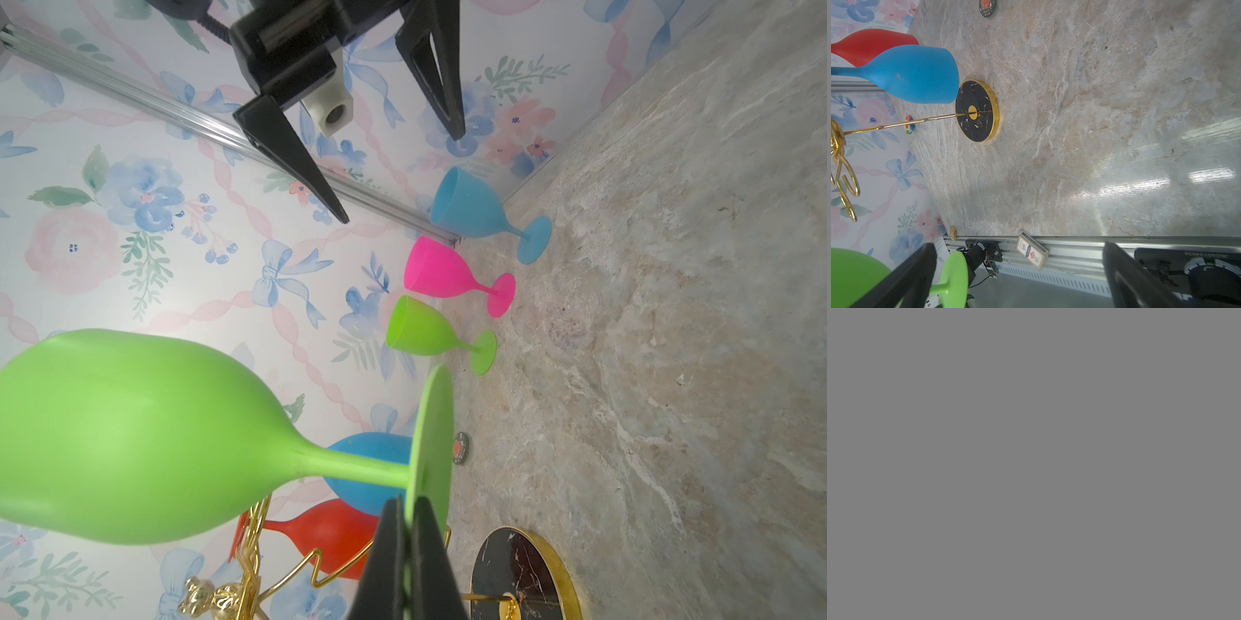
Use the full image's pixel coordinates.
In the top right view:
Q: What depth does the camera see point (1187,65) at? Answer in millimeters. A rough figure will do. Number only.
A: 250
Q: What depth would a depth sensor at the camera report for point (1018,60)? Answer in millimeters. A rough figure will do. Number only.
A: 368
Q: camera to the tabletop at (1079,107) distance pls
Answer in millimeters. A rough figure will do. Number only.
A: 331
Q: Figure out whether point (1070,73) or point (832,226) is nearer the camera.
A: point (1070,73)
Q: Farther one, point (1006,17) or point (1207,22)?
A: point (1006,17)
